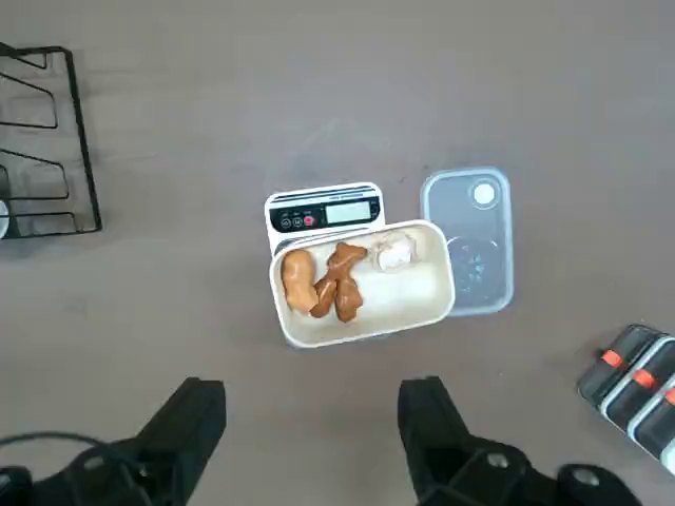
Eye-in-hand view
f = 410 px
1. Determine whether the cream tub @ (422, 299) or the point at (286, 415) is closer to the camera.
That would be the cream tub @ (422, 299).
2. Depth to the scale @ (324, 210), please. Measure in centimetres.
It's 51.5 centimetres away.
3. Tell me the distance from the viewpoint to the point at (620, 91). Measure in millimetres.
Maybe 508 millimetres.
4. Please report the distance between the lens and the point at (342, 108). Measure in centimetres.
51.3 centimetres.
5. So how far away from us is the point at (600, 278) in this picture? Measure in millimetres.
Roughly 545 millimetres from the viewpoint.
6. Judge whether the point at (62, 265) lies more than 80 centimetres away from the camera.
No.
